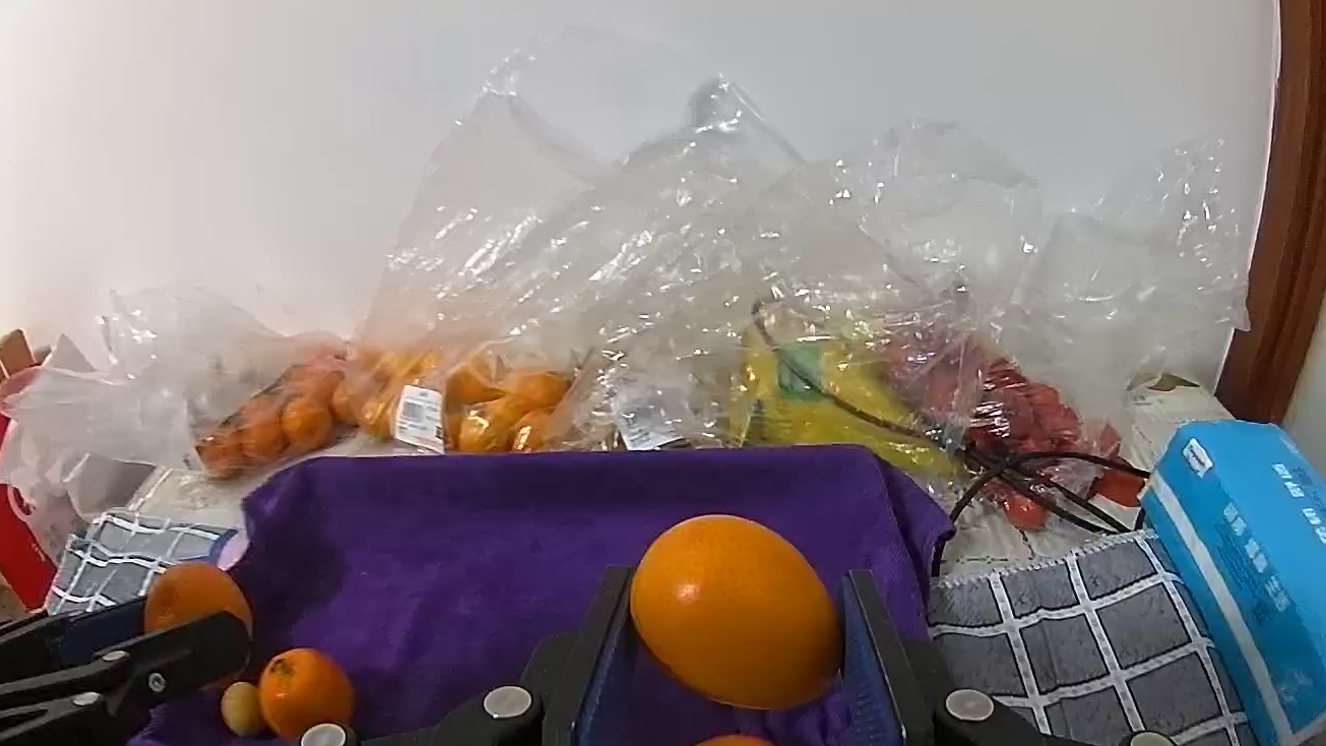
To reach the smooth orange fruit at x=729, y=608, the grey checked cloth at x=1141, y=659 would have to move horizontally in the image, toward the left.
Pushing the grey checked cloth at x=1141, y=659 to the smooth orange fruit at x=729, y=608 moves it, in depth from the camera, closer
